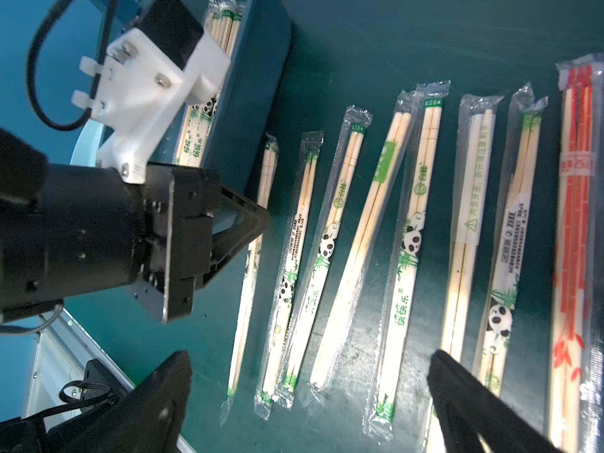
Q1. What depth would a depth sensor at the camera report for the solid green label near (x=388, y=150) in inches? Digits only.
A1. 7.3

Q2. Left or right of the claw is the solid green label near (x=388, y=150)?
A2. right

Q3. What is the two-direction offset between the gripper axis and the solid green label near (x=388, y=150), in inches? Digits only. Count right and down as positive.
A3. [2.3, -1.9]

